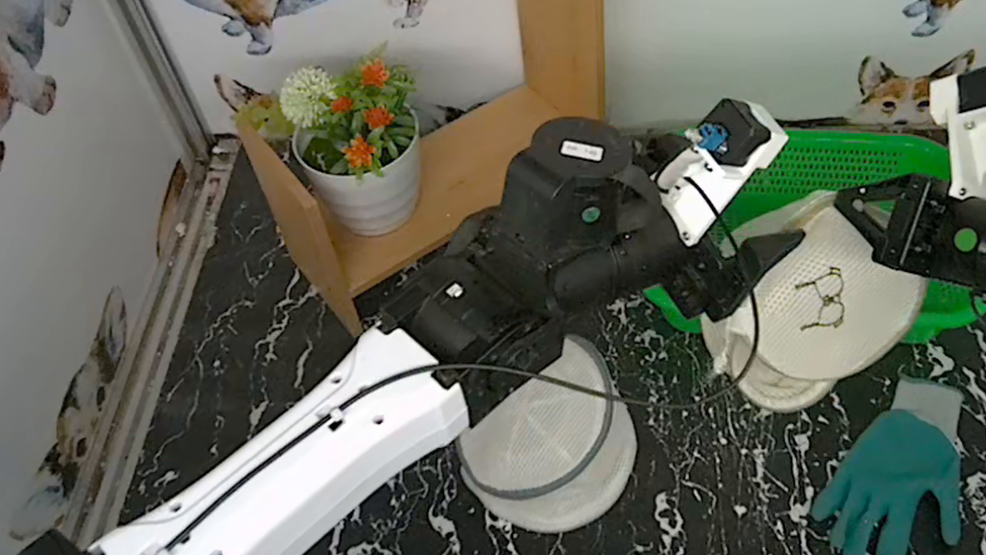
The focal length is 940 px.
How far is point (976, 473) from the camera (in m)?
0.940
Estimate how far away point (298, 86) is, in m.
0.958
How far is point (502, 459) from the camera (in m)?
0.860
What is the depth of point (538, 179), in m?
0.497
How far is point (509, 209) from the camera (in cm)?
52.1
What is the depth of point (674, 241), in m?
0.597
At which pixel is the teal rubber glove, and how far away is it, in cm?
(907, 453), 95.2 cm
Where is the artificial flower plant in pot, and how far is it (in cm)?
(355, 132), 94.2 cm
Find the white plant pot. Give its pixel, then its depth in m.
(381, 201), 0.991 m
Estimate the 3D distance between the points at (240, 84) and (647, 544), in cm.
76.6
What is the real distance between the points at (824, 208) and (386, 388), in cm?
38.6
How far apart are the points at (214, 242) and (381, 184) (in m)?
0.318
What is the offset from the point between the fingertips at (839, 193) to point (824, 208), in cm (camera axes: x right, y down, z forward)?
-0.8, 1.1, 1.3
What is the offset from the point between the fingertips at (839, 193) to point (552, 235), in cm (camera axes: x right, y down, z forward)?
-20.7, 2.8, -20.2
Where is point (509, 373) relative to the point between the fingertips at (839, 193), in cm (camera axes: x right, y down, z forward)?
-23.0, 10.3, -20.4
